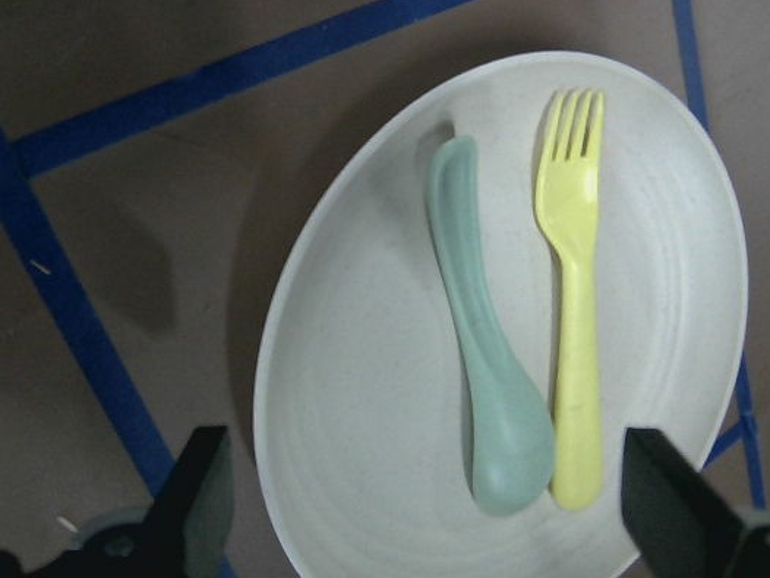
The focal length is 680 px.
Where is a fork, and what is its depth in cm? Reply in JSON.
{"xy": [574, 315], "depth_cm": 24.5}
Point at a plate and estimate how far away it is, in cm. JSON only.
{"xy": [366, 373], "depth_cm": 22.6}
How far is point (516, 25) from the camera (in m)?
0.232
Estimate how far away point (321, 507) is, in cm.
22.2
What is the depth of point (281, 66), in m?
0.197
